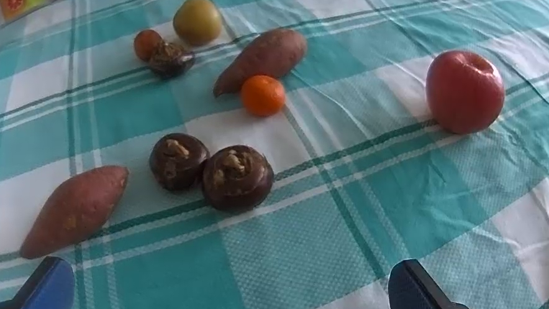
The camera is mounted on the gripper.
Q1. Suppose the red apple and the green fruit seen at (x=197, y=22) were aligned directly in front of the lens, one behind the other. Which would be hidden, the red apple or the green fruit seen at (x=197, y=22)?
A1. The green fruit

Q2. In the OpenGL convention, where the camera looks down the negative z axis, which object has the more negative z value, the red apple or the green fruit seen at (x=197, y=22)?
A2. The green fruit

Q3. After trading the spots of the green fruit seen at (x=197, y=22) and the red apple, which way would the red apple have moved in the picture, left or right?
A3. Left

Q4. To make space for a caption beside the green fruit seen at (x=197, y=22), away from the red apple, should the image be padded on the left or right edge?
A4. Left

